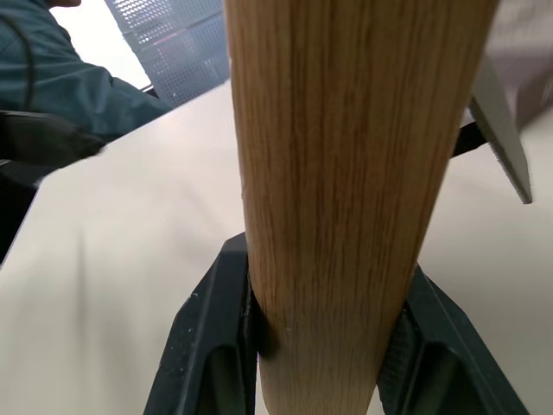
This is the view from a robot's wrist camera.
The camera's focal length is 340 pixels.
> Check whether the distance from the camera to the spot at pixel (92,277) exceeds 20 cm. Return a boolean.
True
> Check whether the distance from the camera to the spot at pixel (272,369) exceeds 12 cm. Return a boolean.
False
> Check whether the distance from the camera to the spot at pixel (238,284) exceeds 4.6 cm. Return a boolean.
True
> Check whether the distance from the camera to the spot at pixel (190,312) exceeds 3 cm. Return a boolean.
True
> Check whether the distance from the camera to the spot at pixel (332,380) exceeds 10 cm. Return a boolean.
False
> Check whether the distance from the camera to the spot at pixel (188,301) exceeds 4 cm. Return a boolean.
True
